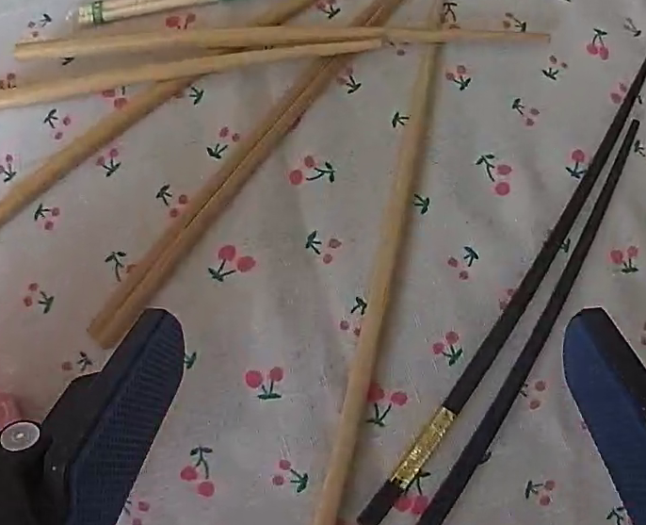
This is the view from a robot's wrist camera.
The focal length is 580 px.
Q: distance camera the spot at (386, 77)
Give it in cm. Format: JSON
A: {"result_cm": 23.5}
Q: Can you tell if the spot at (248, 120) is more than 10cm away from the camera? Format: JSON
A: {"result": true}
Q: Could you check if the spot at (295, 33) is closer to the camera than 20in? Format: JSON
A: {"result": true}
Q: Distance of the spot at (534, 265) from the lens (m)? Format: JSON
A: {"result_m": 0.215}
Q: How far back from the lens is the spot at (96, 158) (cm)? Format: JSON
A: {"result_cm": 22.1}
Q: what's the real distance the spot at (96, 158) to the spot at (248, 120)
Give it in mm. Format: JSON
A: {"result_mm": 65}
